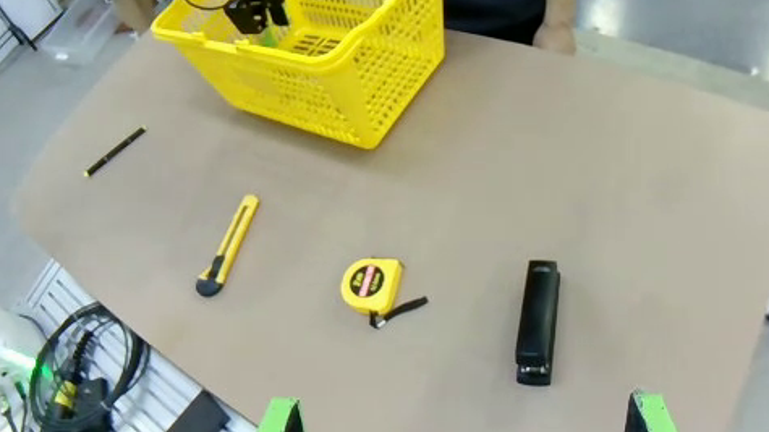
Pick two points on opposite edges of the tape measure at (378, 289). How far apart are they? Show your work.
True size: about 7.1 cm
Edge pixels: (358, 261), (396, 314)
Apparent size = sqrt((396 - 358)^2 + (314 - 261)^2) = 65 px
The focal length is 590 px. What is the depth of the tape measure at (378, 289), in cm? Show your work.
Depth = focal length * true size / apparent size = 590 * 7.1 / 65 = 64.4 cm
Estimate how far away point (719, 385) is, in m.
0.505
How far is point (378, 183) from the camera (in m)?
0.708
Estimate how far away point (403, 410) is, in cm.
55.3
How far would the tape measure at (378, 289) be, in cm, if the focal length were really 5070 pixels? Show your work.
Depth = focal length * true size / apparent size = 5070 * 7.1 / 65 = 553.8 cm
